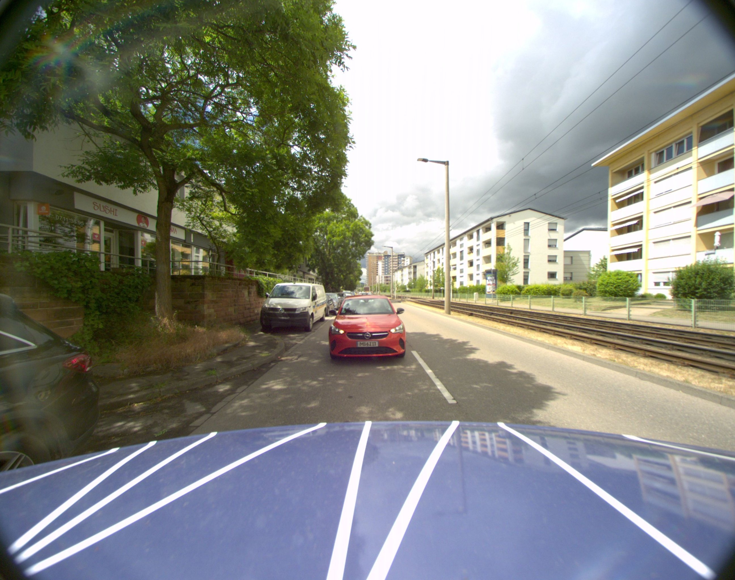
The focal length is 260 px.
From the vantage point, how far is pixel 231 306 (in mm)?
9295

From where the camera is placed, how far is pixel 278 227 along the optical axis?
17.4ft

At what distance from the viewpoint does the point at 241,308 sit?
32.9 ft

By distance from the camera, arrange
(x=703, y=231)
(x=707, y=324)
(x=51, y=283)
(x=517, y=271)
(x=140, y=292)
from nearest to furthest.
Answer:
1. (x=51, y=283)
2. (x=140, y=292)
3. (x=707, y=324)
4. (x=703, y=231)
5. (x=517, y=271)

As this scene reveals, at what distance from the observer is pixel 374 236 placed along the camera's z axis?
32.0 meters

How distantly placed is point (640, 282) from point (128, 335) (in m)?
35.0

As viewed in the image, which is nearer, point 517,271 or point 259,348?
point 259,348

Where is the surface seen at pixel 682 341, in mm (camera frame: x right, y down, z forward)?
(9708, 1522, 8003)

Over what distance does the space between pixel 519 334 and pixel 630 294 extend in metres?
18.9

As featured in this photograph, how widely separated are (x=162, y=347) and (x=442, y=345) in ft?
22.5

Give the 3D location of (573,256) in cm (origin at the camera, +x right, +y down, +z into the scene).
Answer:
(3517, -623, 4433)

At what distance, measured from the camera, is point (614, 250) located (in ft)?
87.0

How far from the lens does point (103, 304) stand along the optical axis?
221 inches

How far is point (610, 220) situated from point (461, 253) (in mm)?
30554

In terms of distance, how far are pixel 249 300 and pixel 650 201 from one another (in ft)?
109

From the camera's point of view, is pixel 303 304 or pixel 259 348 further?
pixel 303 304

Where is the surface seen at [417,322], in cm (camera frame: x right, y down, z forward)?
(245, 150, 1298)

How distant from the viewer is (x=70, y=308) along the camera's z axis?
13.6ft

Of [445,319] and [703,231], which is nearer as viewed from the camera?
[445,319]

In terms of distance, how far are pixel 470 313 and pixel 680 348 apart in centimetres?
972

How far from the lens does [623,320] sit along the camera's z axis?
42.1ft

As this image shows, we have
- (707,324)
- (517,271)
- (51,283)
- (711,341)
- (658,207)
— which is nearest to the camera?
(51,283)

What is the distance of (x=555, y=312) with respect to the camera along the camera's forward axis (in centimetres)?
1776
